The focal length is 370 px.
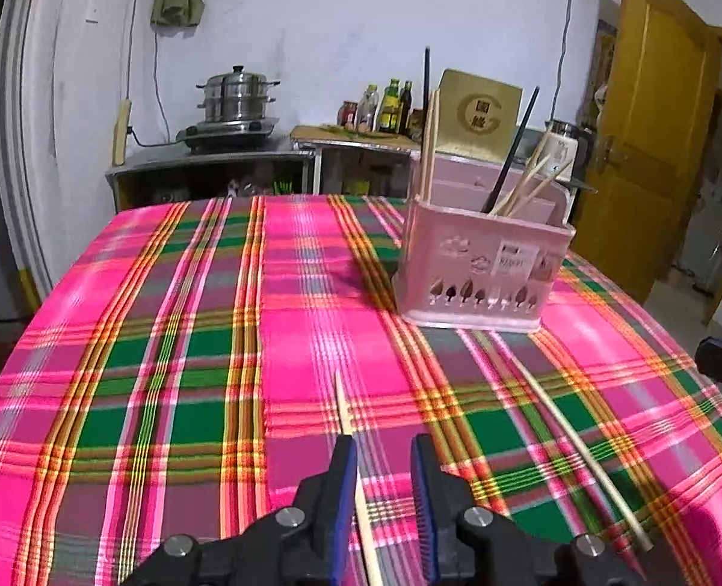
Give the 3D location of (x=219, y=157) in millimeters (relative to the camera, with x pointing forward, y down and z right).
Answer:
(1069, -445, -447)

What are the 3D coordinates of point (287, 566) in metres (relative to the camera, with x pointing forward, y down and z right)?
(0.059, 0.055, -0.016)

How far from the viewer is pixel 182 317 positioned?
30.6cm

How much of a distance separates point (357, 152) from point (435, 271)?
130.2cm

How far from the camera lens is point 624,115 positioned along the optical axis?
1.176m

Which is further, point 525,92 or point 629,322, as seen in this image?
point 525,92

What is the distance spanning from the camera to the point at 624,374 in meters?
0.293

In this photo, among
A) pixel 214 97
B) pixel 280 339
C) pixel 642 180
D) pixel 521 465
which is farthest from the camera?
pixel 642 180

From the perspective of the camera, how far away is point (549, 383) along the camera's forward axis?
0.900 ft

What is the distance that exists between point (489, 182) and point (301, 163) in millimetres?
963

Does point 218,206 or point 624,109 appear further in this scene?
point 624,109

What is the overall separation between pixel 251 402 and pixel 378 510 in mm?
111

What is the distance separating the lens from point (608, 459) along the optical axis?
0.206 metres

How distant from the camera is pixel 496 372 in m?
0.282

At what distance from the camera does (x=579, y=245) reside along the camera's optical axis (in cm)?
147.7

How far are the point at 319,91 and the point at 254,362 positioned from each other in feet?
4.913

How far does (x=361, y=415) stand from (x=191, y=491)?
12.0cm

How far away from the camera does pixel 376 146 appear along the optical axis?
1.130 m

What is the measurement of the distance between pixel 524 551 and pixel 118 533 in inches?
7.91

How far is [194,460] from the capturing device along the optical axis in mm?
188

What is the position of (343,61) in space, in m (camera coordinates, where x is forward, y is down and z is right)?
(1.372, -1.012, -0.089)

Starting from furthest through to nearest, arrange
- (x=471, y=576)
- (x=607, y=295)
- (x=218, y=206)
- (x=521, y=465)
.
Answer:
(x=218, y=206) > (x=607, y=295) > (x=521, y=465) > (x=471, y=576)
